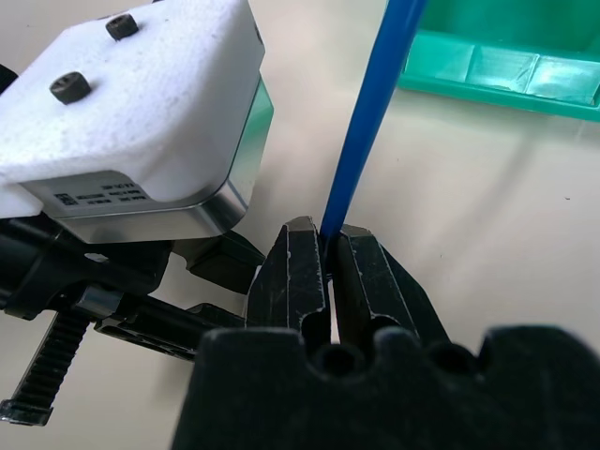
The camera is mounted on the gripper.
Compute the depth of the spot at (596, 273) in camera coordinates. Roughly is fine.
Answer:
Roughly 0.17 metres.
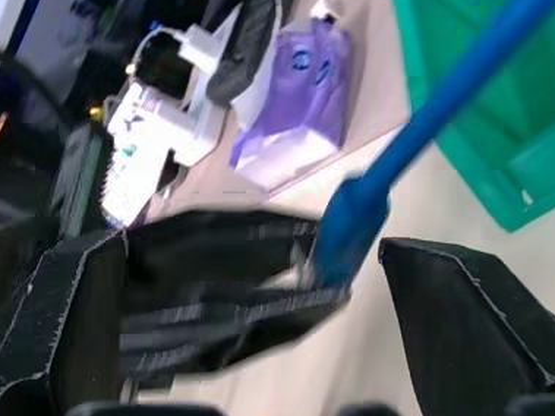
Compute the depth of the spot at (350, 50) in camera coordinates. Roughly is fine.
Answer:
Roughly 0.48 metres.
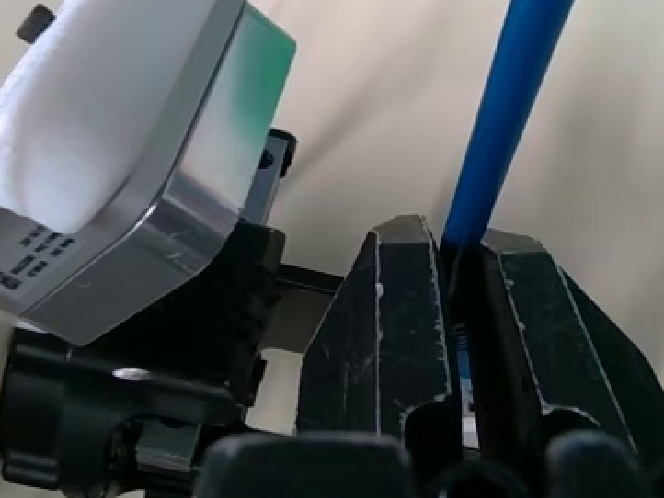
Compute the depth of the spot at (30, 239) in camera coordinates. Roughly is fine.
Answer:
Roughly 0.09 metres.
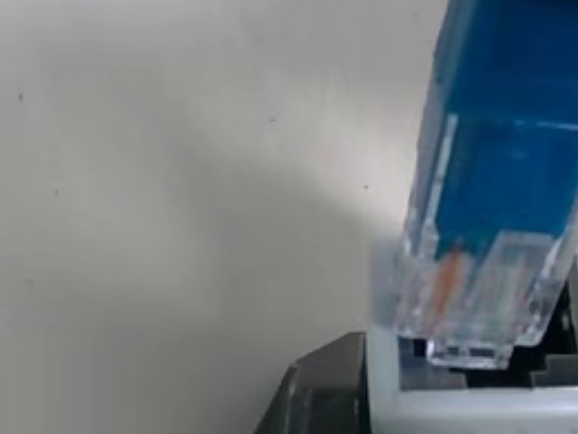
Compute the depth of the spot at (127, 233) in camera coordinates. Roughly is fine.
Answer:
Roughly 0.11 metres.
